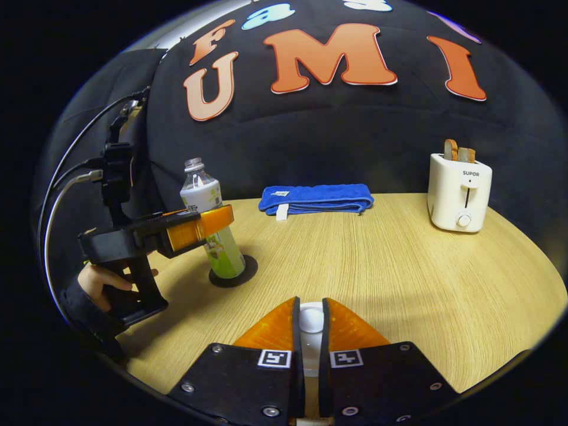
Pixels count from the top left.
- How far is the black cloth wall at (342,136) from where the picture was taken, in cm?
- approximately 49.7 centimetres
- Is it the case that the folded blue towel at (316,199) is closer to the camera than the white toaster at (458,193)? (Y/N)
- N
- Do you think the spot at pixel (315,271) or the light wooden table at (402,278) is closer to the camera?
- the light wooden table at (402,278)
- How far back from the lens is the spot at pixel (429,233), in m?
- approximately 0.301 metres
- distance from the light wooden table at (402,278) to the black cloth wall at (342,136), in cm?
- approximately 46.0 centimetres
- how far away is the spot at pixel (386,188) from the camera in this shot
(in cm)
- approximately 53.8 centimetres
